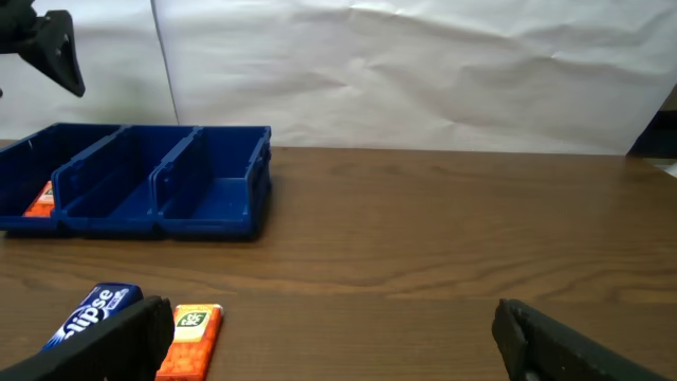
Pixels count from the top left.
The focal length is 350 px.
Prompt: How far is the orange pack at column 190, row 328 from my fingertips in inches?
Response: around 8.3 inches

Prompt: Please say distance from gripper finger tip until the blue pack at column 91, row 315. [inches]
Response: around 10.2 inches

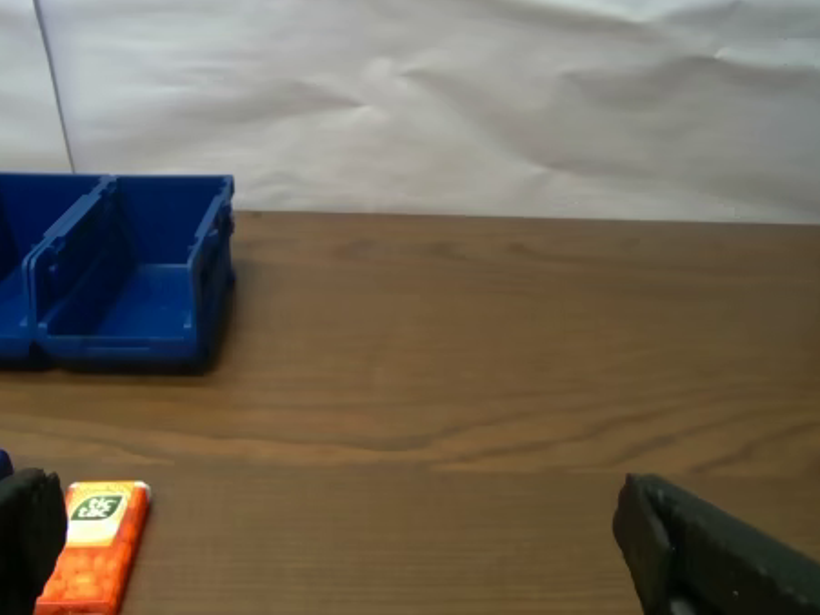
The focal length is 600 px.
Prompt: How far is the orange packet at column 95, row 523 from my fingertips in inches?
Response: around 8.3 inches

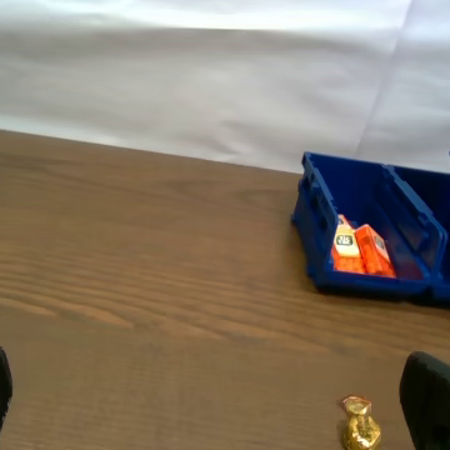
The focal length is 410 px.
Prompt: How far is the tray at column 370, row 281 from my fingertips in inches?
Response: around 12.2 inches

